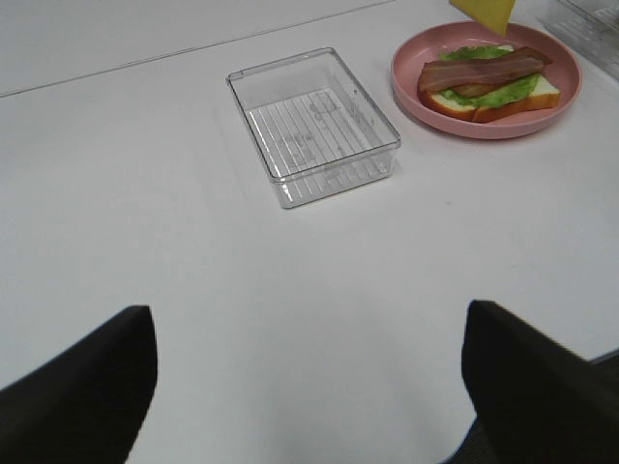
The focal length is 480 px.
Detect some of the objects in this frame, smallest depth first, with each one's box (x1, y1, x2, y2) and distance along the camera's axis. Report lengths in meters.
sandwich: [417, 44, 561, 123], 0.533 m
clear plastic container: [227, 48, 400, 208], 0.549 m
pink plate: [392, 21, 581, 139], 0.549 m
clear plastic container: [540, 0, 619, 80], 0.585 m

